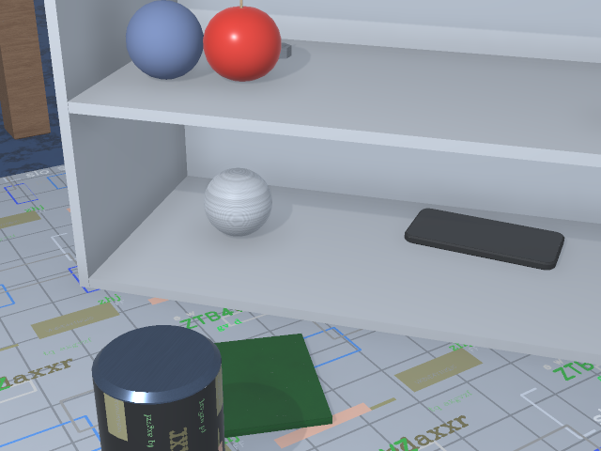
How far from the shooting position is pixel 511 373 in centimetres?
66.5

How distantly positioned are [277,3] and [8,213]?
0.36 m

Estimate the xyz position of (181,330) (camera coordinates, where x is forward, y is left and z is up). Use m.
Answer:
(0.519, 0.072, -0.063)

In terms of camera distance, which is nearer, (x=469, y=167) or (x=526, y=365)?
(x=526, y=365)

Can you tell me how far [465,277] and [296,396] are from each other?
227 mm

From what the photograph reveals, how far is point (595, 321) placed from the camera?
714 mm

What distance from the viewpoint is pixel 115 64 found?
2.524ft

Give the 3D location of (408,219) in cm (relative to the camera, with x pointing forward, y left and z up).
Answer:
(88.2, -11.0, 0.6)

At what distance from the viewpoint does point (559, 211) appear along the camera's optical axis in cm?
88.2

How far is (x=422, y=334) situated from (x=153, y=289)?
0.24 m

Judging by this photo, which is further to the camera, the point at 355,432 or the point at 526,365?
the point at 526,365

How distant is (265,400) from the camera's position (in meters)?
0.62

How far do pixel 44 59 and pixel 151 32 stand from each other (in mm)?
3252

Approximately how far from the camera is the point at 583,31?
799 mm

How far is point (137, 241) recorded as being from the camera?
834mm

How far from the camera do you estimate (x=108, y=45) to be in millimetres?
753

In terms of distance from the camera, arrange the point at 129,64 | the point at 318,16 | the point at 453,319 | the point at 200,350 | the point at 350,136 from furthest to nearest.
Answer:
1. the point at 318,16
2. the point at 129,64
3. the point at 453,319
4. the point at 350,136
5. the point at 200,350
